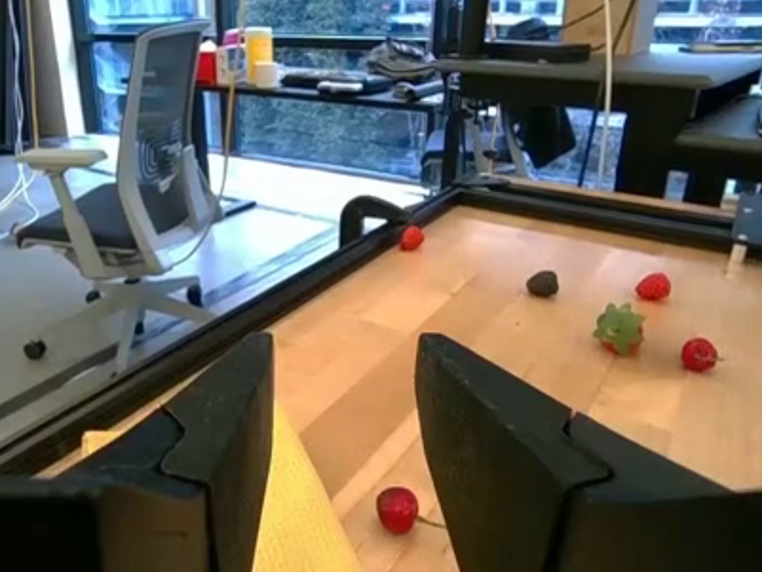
For the red berry at pixel [394, 502] to line up with the gripper, a person would need to move it in this view to the left.
Gripper direction (vertical, image) to get away from the red berry at pixel [394, 502]: up.
